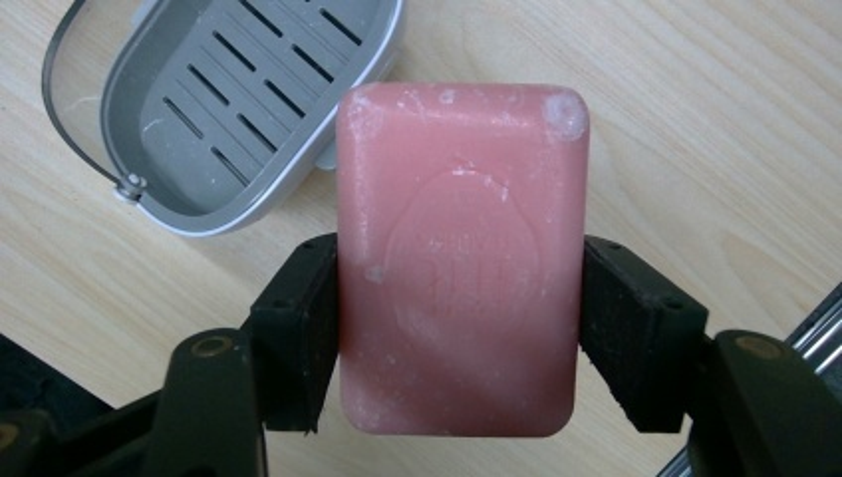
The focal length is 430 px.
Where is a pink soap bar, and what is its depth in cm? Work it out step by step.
Pixel: (463, 154)
Endpoints: (457, 433), (464, 86)
Span in the image = √((464 − 457)² + (433 − 86)²) = 347 px
True span ≈ 6.9 cm
Distance = focal length × true span / span in the image = 430 × 6.9 / 347 = 8.6 cm
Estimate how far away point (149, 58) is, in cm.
16.2
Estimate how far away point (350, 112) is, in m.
0.081
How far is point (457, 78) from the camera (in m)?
0.193
